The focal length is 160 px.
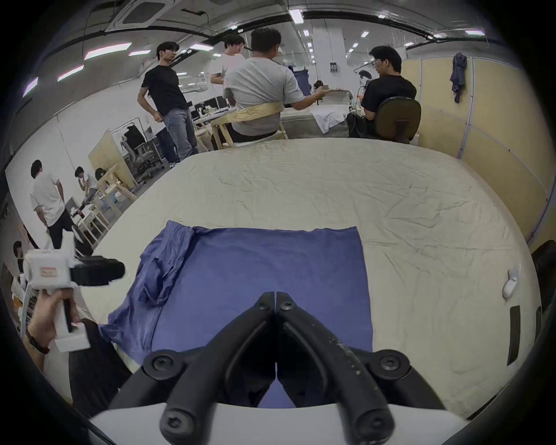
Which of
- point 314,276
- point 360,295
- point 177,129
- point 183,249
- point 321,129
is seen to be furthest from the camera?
point 321,129

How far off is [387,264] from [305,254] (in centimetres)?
16.7

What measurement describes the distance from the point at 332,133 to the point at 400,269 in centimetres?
179.4

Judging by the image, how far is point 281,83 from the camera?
2.700ft

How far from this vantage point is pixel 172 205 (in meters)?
0.572

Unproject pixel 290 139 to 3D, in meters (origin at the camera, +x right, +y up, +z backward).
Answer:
(0.072, 0.485, -0.880)

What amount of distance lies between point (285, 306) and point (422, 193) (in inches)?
21.92

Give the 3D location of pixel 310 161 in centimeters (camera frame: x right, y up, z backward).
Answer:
(13.0, 24.6, -62.0)

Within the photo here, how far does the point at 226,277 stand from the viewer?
312 mm

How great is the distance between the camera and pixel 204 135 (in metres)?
2.813

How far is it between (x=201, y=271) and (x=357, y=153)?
72.8 centimetres

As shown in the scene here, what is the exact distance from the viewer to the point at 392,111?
2.716ft

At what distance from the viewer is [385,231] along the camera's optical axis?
322mm

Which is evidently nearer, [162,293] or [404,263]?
[404,263]

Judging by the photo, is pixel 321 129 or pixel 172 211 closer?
pixel 172 211

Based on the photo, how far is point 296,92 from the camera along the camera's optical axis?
893 millimetres

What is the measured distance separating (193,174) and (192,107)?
266.52 inches

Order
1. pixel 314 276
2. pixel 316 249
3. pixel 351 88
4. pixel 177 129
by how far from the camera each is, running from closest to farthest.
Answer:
pixel 314 276 → pixel 316 249 → pixel 177 129 → pixel 351 88

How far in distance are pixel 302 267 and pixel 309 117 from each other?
1786 millimetres

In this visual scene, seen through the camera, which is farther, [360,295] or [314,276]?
[314,276]

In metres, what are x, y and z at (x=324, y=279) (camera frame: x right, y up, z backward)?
(0.083, -0.102, -0.276)

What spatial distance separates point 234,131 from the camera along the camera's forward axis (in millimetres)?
1047

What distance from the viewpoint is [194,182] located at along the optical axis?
2.245 feet
